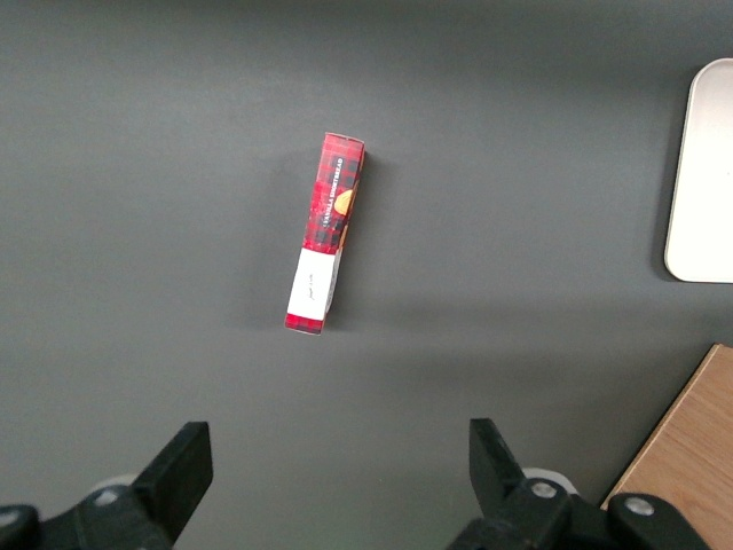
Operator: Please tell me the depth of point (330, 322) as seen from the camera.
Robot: 58.3 cm.
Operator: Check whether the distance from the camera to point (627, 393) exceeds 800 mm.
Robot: Nope.
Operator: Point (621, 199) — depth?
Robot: 54.0 cm.
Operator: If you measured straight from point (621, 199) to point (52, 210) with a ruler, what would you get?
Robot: 69.0 cm.
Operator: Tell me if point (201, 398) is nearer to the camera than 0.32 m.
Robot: Nope.
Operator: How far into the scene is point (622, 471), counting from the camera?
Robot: 61.0 cm.
